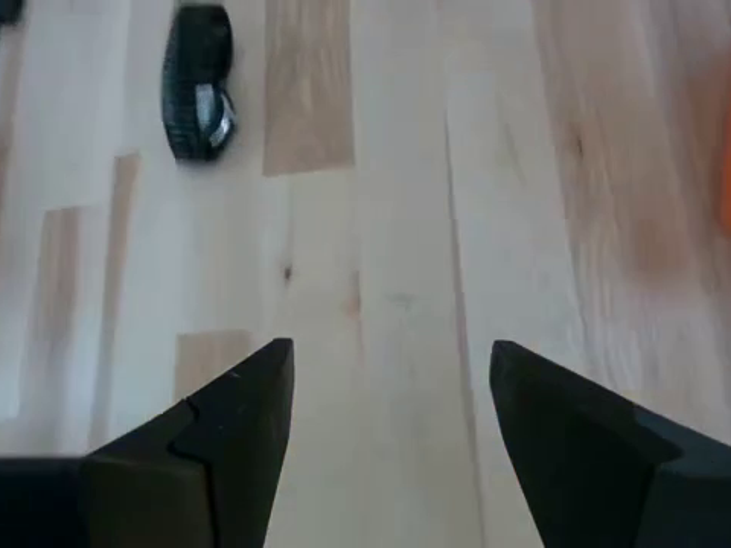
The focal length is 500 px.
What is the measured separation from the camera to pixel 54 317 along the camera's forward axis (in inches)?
9.70

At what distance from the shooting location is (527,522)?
0.180 meters

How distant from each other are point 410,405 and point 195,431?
143 millimetres

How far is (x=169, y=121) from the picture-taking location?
0.232m

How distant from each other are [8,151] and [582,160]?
0.312 metres

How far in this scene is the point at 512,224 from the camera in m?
0.208

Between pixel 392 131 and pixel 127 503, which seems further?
pixel 392 131

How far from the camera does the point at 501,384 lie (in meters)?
0.099

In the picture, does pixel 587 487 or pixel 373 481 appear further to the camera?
pixel 373 481

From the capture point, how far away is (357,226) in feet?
0.732

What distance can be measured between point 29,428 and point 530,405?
0.249 m

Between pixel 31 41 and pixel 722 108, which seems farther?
pixel 31 41

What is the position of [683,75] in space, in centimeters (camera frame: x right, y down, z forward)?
(13.1, -8.2, 20.8)

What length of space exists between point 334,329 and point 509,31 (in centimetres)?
15.9

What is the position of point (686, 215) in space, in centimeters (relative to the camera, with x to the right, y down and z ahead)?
(12.4, -2.3, 19.5)

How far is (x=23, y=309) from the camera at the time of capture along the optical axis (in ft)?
0.827

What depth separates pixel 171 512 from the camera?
5.1 centimetres

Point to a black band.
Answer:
(197,104)
